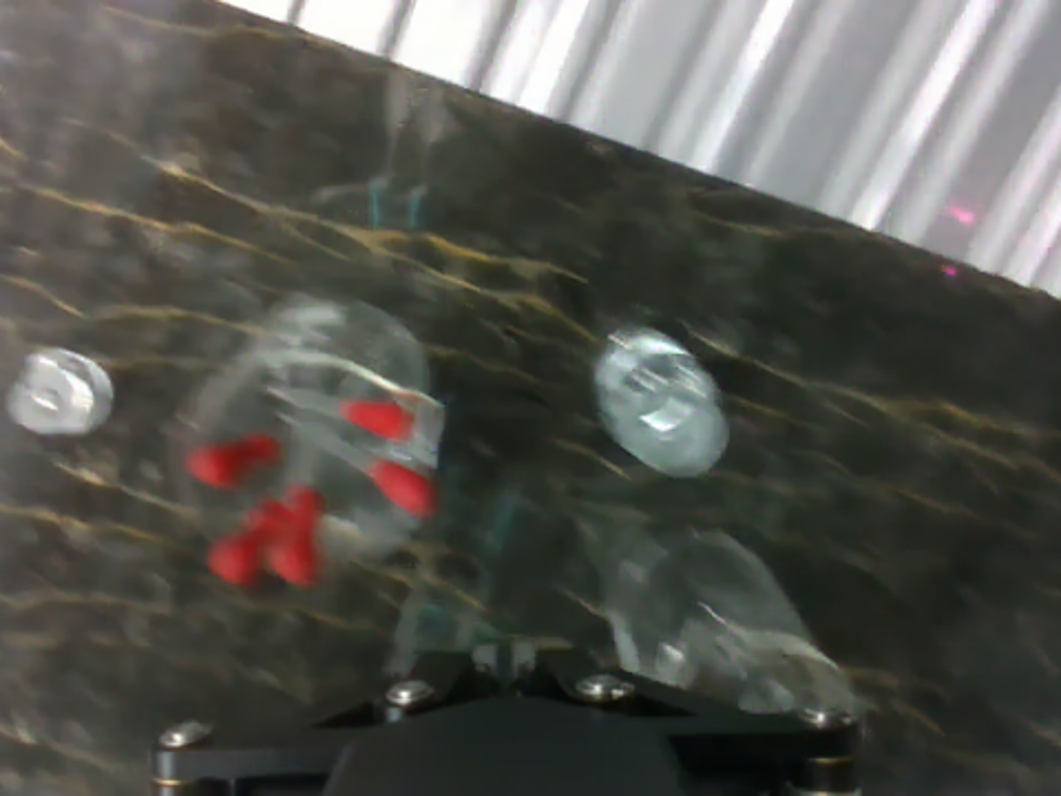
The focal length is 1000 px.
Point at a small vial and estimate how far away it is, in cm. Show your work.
Position in the image: (657, 394)
Opposite edges: (620, 443), (698, 365)
Size in the image = √((698 - 620)² + (443 - 365)²) = 110 px
Real size ≈ 5.3 cm
Distance = focal length · real size / size in the image = 1000 · 5.3 / 110 = 48.2 cm
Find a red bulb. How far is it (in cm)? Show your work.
Position in the image: (224, 463)
Opposite edges: (192, 474), (280, 451)
Size in the image = √((280 - 192)² + (474 - 451)²) = 91 px
Real size ≈ 4.3 cm
Distance = focal length · real size / size in the image = 1000 · 4.3 / 91 = 47.3 cm
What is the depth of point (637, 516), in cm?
49.7
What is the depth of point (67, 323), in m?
0.45
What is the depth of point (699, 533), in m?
0.50
